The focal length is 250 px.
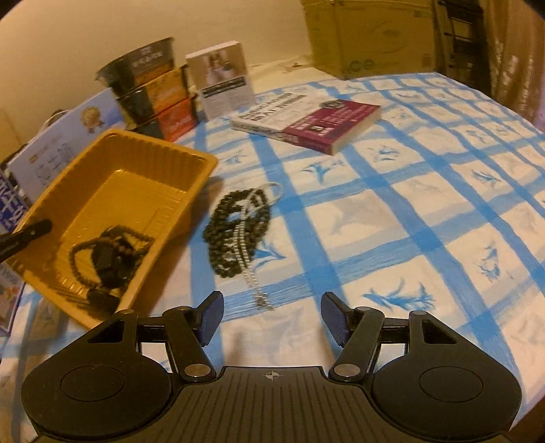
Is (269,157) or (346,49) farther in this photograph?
(346,49)

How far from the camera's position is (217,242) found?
284 millimetres

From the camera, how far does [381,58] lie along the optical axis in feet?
2.061

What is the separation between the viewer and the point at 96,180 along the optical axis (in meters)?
0.339

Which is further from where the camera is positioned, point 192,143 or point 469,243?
point 192,143

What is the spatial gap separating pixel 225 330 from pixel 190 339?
0.519 feet

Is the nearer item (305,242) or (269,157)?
(305,242)

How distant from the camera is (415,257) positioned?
226mm

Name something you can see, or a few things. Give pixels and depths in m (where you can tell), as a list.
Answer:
- yellow plastic tray [191,177]
- blue-and-white checked cloth [409,218]: 0.261 m
- thick book [307,124]: 0.423 m
- brown bead bracelet [86,245]

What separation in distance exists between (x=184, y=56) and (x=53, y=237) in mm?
1058

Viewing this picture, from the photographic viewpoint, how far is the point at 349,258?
24.5 centimetres

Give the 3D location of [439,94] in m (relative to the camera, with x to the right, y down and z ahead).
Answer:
(0.466, -0.391, 0.514)

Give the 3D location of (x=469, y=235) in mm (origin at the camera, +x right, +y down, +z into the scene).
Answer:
(223, 1, 224)

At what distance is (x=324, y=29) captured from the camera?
621 mm

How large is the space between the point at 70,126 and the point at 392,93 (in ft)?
2.478

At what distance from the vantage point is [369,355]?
6.2 centimetres

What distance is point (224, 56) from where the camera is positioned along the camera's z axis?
499 mm

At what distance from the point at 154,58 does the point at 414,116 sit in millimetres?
592
